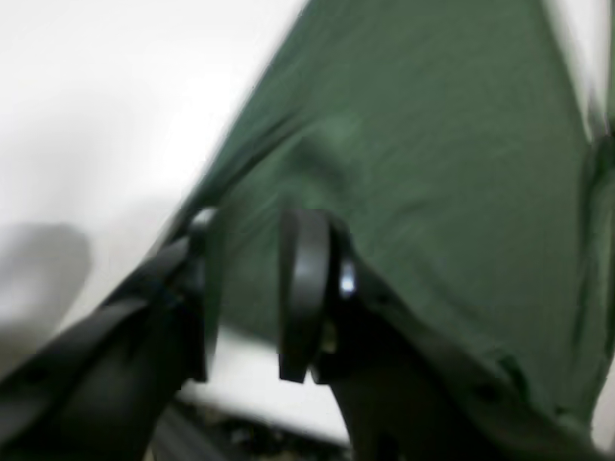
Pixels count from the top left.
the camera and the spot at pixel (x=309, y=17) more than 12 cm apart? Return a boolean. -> true
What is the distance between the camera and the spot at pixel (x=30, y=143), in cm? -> 14.2 cm
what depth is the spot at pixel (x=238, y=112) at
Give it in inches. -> 7.9 in
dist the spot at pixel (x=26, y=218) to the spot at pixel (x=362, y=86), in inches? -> 7.6 in
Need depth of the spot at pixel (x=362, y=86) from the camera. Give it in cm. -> 25.4 cm
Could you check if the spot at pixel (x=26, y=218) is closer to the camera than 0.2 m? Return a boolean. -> true
